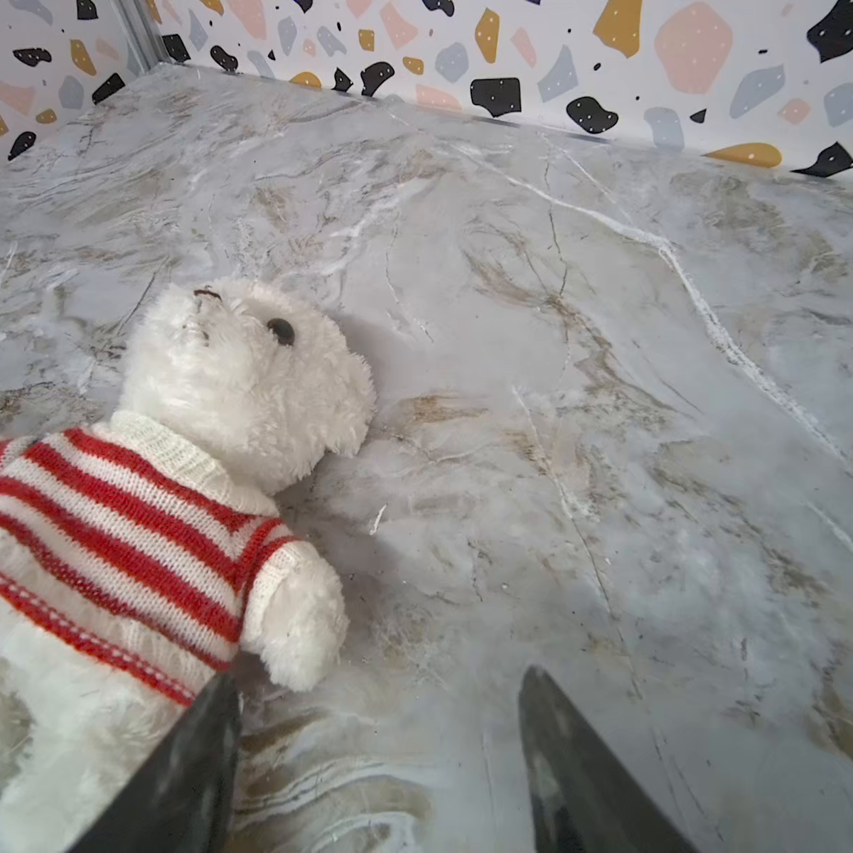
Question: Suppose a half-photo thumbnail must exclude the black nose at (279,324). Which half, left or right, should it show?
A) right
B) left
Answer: A) right

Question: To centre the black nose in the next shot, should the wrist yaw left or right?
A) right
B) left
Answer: B) left

